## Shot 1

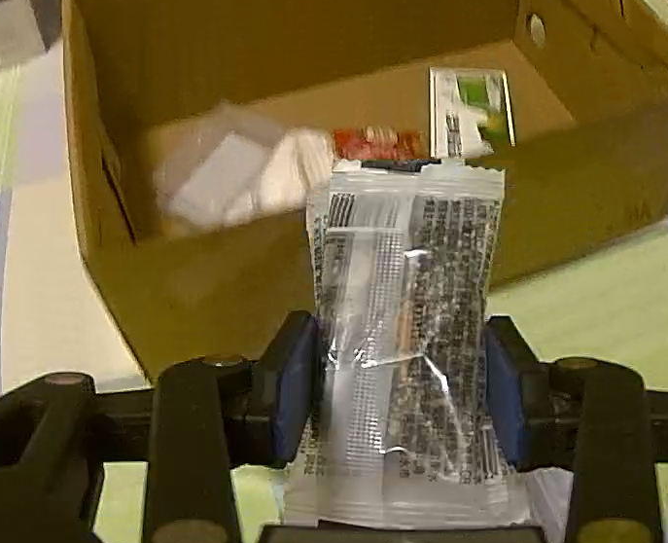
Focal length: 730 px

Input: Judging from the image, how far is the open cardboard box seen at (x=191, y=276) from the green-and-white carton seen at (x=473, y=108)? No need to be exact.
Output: 0.24 meters.
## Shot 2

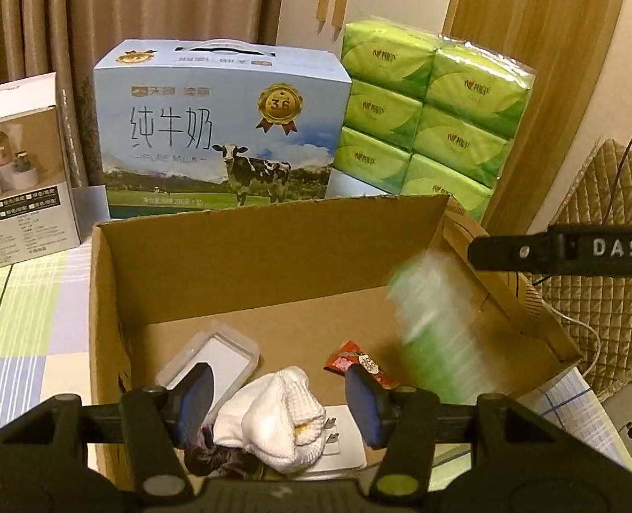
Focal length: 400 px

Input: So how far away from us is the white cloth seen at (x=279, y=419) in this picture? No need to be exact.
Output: 0.23 meters.
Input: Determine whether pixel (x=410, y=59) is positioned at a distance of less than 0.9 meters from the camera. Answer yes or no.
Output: Yes.
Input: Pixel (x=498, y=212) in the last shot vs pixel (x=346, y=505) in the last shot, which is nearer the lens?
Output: Pixel (x=346, y=505) in the last shot.
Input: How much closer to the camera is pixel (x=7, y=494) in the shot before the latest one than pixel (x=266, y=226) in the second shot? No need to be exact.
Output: 0.26 meters.
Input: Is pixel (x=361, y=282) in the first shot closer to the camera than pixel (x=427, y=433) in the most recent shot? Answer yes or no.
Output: No.
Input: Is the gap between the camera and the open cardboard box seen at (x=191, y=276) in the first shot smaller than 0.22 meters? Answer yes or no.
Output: No.
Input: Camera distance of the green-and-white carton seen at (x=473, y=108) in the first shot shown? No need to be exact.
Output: 0.47 meters.
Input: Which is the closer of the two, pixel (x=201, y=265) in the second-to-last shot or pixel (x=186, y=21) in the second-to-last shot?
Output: Pixel (x=201, y=265) in the second-to-last shot.
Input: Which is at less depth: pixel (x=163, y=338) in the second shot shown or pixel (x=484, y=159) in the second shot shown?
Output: Pixel (x=163, y=338) in the second shot shown.
